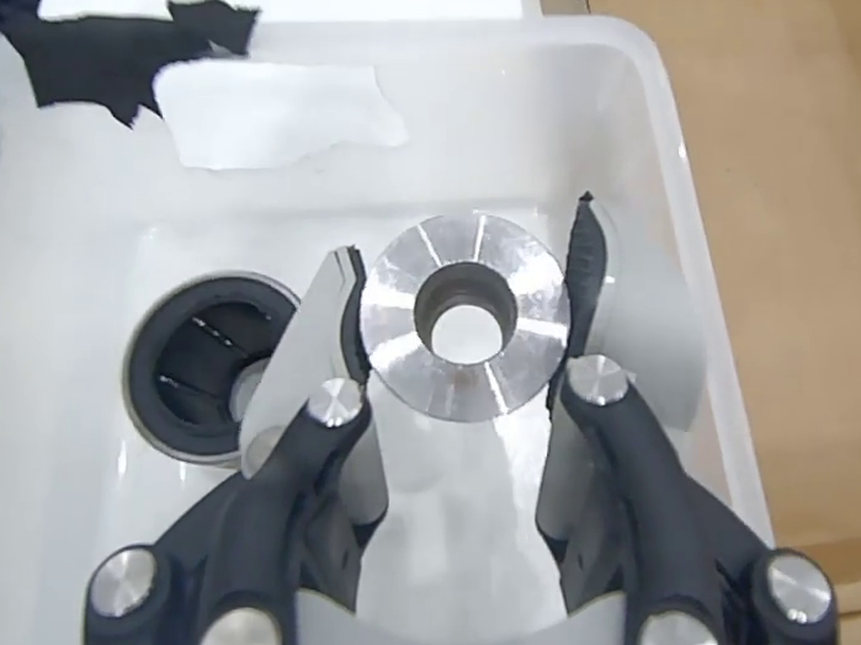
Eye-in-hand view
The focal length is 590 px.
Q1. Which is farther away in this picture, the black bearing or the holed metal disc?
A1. The black bearing sits farther back.

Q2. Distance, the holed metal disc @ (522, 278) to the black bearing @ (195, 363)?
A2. I'd say 5 inches.

